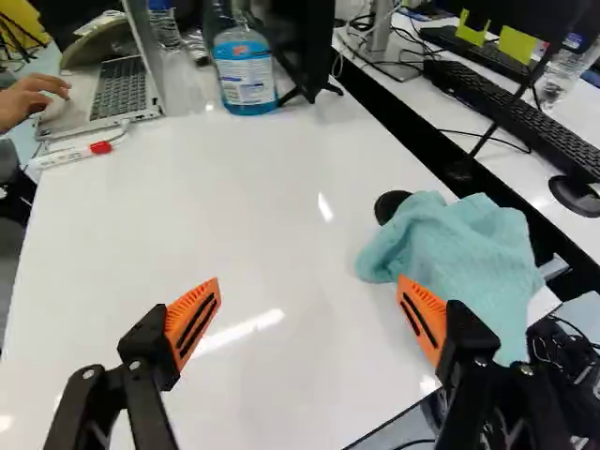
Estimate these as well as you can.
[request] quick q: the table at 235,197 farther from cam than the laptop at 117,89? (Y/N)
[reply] N
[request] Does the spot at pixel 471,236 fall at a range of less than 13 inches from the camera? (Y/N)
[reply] Y
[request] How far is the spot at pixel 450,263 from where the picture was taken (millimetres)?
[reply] 206 millimetres
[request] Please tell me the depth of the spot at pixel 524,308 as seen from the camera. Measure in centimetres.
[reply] 20.3 centimetres
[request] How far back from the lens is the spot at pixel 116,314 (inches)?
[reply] 9.3 inches
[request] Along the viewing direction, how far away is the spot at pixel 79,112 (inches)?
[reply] 16.5 inches
